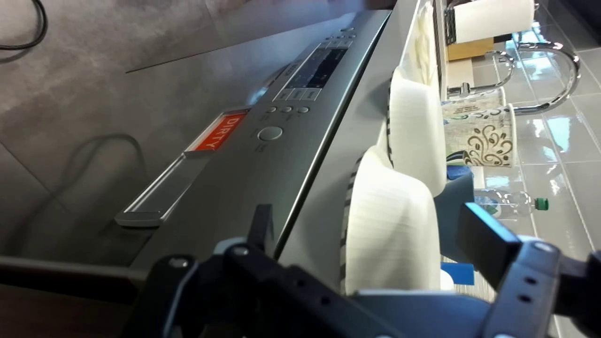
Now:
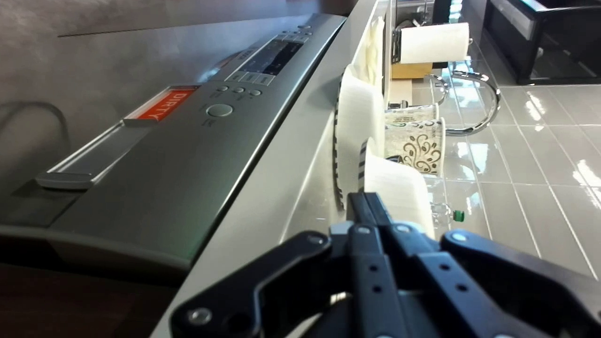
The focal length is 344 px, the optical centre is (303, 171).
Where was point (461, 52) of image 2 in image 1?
[526, 20]
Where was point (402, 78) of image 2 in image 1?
[460, 58]
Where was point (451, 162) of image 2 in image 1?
[527, 143]
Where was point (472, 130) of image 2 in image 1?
[548, 106]
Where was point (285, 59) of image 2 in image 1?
[330, 68]
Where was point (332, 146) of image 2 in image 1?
[387, 157]
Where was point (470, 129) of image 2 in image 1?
[546, 105]
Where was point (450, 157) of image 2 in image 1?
[524, 138]
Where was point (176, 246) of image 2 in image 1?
hidden
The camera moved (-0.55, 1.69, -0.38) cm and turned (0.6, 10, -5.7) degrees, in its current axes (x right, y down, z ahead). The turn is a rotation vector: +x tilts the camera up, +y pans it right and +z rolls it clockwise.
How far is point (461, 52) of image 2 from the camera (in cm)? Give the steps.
Same point in image 1: (526, 20)
Lens distortion: small
Corrected for the turn = (526, 20) rotated by (-0.6, -10, 5.7) degrees = (460, 56)
Parallax in y = 56 - 52 = 4 px, too small to triangulate
Depth ~ 153.4 cm
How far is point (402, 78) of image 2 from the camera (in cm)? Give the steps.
Same point in image 1: (460, 58)
Lens distortion: small
Corrected for the turn = (460, 58) rotated by (-0.6, -10, 5.7) degrees = (401, 81)
Parallax in y = 81 - 78 = 3 px, too small to triangulate
Depth ~ 185.8 cm
